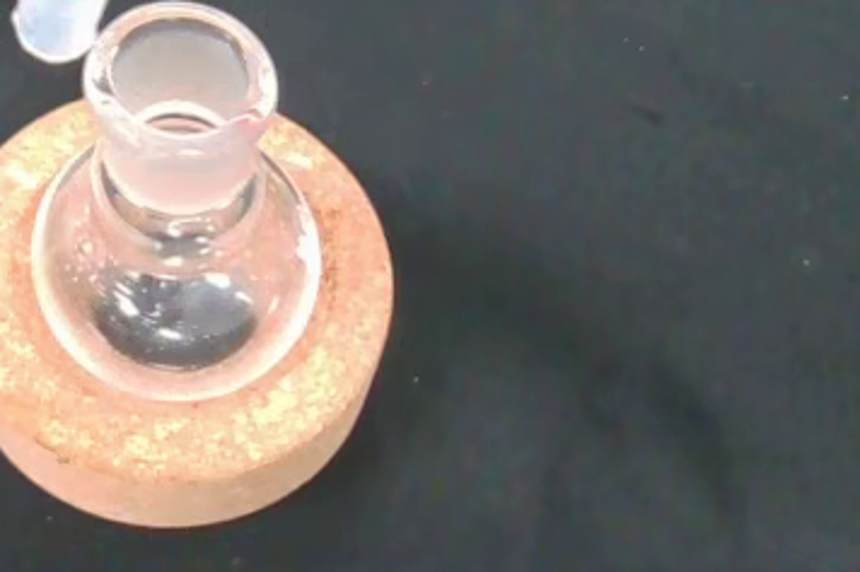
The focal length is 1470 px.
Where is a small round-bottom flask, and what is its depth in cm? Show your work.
Location: (167, 278)
Edge pixels: (17, 466), (313, 138)
Apparent size = sqrt((313 - 17)^2 + (466 - 138)^2) = 442 px
Physical size: about 8.1 cm
Depth = focal length * physical size / apparent size = 1470 * 8.1 / 442 = 26.9 cm
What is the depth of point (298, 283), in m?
0.265
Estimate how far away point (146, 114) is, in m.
0.224
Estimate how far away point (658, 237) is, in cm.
31.9
